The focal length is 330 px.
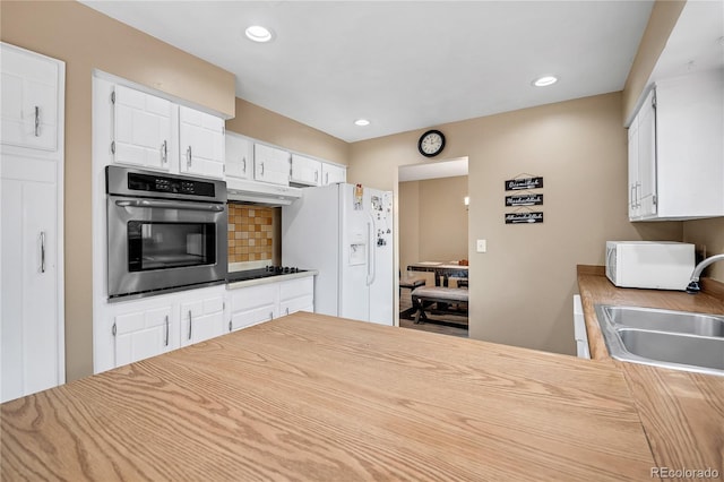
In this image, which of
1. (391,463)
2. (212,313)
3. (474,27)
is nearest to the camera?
(391,463)

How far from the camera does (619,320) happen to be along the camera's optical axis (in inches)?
64.8

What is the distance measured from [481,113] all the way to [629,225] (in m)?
1.62

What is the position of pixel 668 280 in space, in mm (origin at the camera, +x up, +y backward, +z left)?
(-245, -2068, -1920)

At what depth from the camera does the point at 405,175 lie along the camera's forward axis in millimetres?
6793

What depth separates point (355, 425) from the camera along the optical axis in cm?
51

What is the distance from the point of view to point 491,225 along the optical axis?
3.29 m

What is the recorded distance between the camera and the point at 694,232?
7.47 feet

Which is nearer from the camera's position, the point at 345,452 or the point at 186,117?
the point at 345,452

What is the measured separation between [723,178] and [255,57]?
9.03ft

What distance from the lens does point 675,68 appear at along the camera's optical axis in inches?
63.7

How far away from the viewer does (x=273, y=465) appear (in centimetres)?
43

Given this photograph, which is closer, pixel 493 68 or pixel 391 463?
pixel 391 463

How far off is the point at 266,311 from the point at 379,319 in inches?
54.8

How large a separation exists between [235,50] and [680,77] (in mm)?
2538

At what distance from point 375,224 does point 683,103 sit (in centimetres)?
250

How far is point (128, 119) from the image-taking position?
1898 mm

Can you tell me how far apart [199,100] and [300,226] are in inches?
59.9

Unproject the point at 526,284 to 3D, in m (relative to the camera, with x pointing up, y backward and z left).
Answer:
(-0.41, -3.12, -1.56)

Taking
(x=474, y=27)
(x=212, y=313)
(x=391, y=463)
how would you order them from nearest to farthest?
(x=391, y=463) < (x=474, y=27) < (x=212, y=313)

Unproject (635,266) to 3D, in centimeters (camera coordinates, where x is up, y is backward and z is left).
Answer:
(-17, -216, -179)

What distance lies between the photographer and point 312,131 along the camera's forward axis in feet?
12.0

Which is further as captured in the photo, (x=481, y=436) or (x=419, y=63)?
(x=419, y=63)
